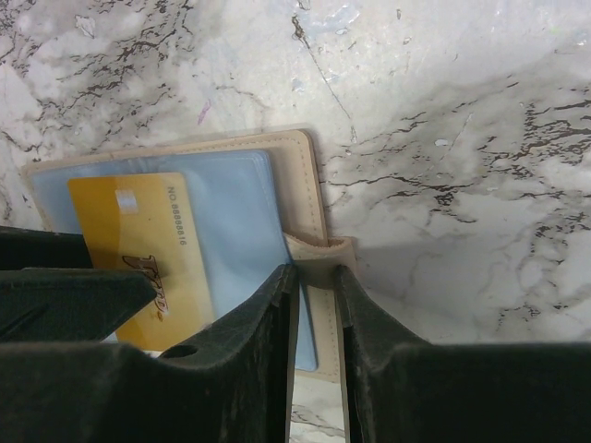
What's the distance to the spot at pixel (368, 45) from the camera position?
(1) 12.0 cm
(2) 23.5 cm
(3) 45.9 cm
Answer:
(1) 12.0 cm
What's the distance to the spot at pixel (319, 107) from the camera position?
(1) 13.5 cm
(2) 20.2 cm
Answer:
(1) 13.5 cm
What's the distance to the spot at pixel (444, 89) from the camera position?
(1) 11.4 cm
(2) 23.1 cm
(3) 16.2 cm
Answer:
(1) 11.4 cm
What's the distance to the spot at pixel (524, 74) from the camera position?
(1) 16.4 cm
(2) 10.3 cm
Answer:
(2) 10.3 cm
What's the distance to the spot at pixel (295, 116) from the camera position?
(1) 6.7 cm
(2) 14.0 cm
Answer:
(2) 14.0 cm
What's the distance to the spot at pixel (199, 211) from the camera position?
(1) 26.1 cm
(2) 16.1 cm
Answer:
(2) 16.1 cm
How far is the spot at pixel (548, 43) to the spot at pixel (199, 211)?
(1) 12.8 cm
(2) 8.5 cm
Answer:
(1) 12.8 cm
